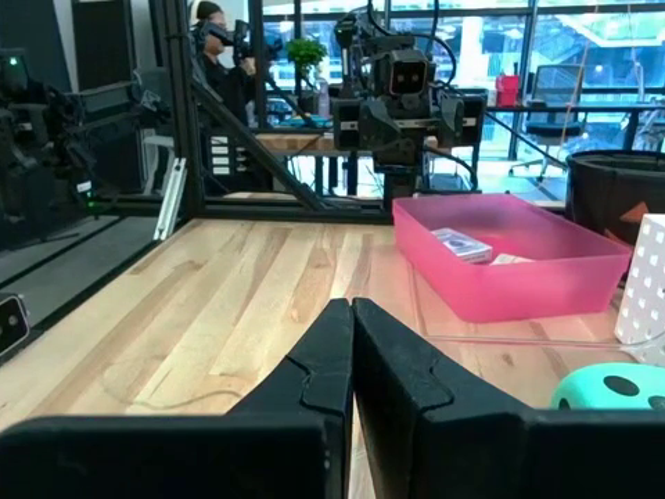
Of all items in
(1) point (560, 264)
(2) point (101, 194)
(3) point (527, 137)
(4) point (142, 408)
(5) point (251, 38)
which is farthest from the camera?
(3) point (527, 137)

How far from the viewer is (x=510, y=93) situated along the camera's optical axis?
406.9 cm

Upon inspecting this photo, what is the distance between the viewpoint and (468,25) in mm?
4464

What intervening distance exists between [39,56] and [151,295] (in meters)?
3.69

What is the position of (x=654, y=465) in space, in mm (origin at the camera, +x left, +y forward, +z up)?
(-27, 38, -18)

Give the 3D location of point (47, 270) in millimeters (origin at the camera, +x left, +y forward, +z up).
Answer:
(1731, 2671, -130)

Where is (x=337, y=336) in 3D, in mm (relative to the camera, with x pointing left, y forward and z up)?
(-1, 83, -16)

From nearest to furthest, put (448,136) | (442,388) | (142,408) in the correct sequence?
(442,388) < (142,408) < (448,136)

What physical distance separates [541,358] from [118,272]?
49.8cm

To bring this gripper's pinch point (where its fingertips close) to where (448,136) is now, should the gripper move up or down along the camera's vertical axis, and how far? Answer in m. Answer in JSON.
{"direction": "up", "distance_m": 0.153}

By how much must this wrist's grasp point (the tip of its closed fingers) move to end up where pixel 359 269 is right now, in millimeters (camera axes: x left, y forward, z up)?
(-28, 479, -7)

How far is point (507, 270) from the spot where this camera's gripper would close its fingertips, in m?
0.36

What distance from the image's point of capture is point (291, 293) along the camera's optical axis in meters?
0.53

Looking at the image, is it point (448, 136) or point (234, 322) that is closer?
point (234, 322)

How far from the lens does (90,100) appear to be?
785mm

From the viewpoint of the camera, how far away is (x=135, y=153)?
3362 millimetres

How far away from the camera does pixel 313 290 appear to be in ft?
1.75

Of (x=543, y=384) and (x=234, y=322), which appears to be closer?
(x=543, y=384)

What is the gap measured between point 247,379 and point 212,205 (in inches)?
19.06

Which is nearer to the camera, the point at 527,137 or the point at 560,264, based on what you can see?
the point at 560,264

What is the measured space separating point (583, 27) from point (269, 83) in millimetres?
3678

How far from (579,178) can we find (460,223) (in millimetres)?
175

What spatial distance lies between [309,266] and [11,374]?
0.34m

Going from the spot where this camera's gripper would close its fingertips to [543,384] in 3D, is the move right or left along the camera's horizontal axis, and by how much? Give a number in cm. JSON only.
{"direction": "right", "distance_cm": 16.6}

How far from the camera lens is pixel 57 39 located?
3.43 m

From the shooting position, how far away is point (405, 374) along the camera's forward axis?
6.9cm

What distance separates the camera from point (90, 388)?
36.2 centimetres
